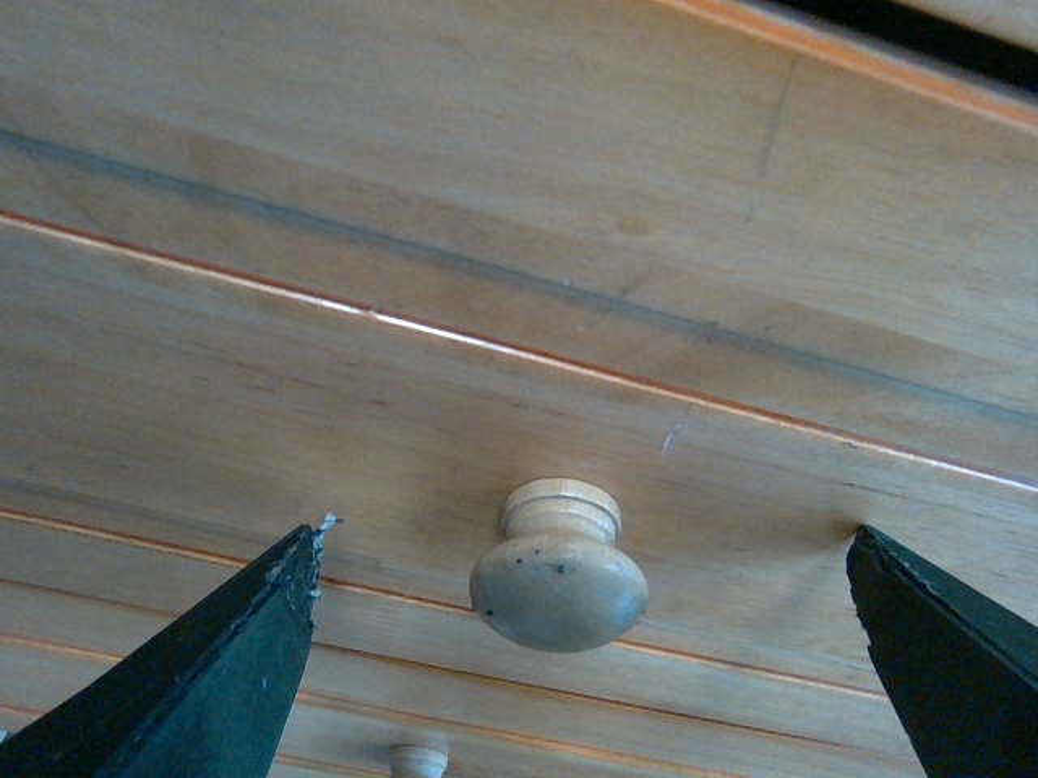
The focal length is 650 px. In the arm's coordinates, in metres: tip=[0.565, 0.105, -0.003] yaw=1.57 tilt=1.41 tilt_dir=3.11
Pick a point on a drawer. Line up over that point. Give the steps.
Drawer: at (487, 373)
Going straight down, the gripper lands at: (570, 541)
Gap right in the picture ≈ -0.019 m
Gap up in the picture ≈ 0.005 m
Picture right, in the arm's axes = (cos(yaw), sin(yaw)) = (cos(1.57), sin(1.57)) = (0.001, 1.000)
Picture up, in the arm's axes = (-sin(yaw), cos(yaw)) = (-1.000, 0.001)
Move = gap right · picture right + gap up · picture up = -0.019 · (0.001, 1.000) + 0.005 · (-1.000, 0.001) = (-0.005, -0.019) m
New position = tip + move = (0.565, 0.105) + (-0.005, -0.019) = (0.560, 0.086) m
Distance to move = √((-0.005)² + (-0.019)²) = 0.01965 m
Already lined up (within 0.02 m)? 0.01965 < 0.02, so yes
